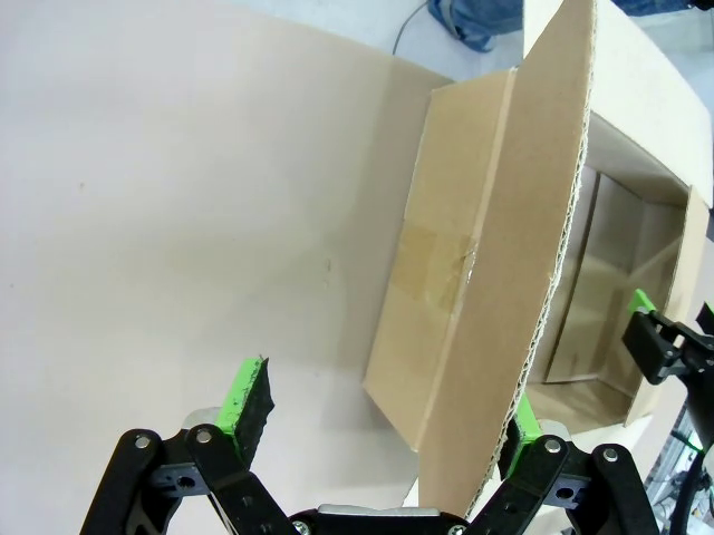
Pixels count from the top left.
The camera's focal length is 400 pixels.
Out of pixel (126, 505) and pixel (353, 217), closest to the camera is pixel (126, 505).
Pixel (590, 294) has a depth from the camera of 41.6 cm.
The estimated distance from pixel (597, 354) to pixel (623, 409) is 9.2 cm.
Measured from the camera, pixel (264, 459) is 32.7 cm away.
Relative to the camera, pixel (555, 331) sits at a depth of 41.0 cm.
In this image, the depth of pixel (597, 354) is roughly 44.7 cm.
